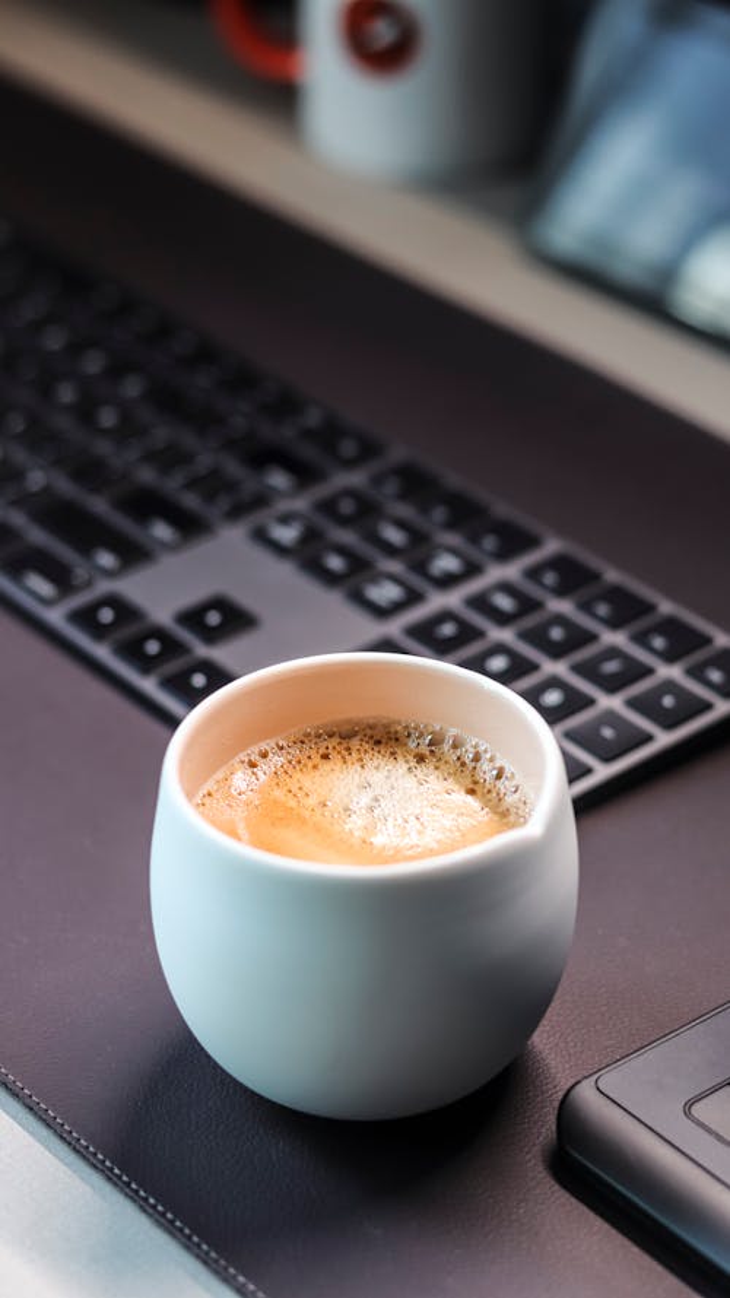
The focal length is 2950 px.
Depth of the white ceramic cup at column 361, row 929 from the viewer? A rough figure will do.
56 cm
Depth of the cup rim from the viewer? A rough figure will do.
55 cm
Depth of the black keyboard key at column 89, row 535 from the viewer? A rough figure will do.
80 cm
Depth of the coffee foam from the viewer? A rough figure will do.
61 cm
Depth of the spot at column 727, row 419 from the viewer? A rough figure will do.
89 cm
